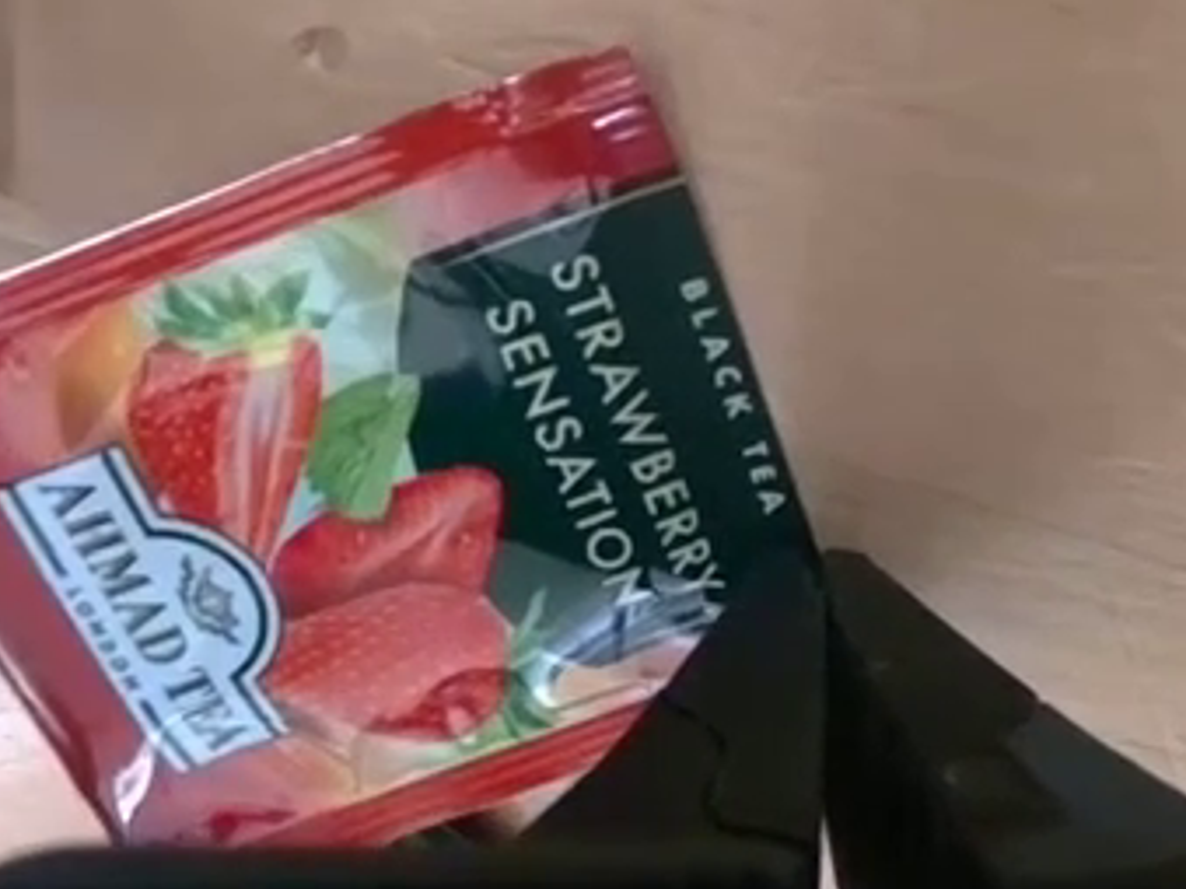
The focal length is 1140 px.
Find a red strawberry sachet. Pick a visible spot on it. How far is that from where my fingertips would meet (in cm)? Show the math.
Where the fingertips would meet: at (821, 587), depth ≈ 10.9 cm
Red strawberry sachet: at (320, 456), depth ≈ 9.9 cm
Ahead = object depth − fingertip depth = 9.9 − 10.9 = -1.0 cm
Right of the fingertips ≈ -4.5 cm
Down from the fingertips ≈ -1.3 cm
Distance = √(ahead² + right² + down²) = √((-1.0)² + (-4.5)² + (-1.3)²) = 4.8 cm
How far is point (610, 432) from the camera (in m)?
0.098
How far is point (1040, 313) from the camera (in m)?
0.093
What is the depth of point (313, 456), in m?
0.099
